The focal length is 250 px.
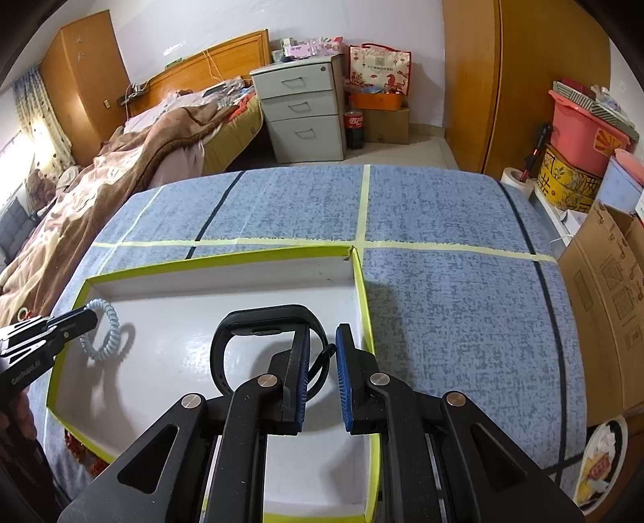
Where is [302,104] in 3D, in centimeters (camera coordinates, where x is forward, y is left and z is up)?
(99.5, 8.8, 79.6)

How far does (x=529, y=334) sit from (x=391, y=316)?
10.1 cm

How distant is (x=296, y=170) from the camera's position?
0.865 feet

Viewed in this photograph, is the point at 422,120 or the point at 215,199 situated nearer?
the point at 215,199

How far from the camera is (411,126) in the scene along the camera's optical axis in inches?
52.59

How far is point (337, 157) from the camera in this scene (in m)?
1.23

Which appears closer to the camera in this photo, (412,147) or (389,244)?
(389,244)

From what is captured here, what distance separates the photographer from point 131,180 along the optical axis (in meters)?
0.55

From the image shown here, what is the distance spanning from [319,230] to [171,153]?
0.72 metres

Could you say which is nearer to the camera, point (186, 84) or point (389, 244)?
point (389, 244)

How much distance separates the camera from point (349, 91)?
3.590ft

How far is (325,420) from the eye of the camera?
115mm

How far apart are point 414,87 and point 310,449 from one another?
1688mm

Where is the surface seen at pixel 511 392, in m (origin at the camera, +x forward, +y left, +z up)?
(0.101, -0.114, -0.073)

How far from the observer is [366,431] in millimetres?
63

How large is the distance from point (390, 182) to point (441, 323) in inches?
5.87

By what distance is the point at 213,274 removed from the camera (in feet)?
0.54
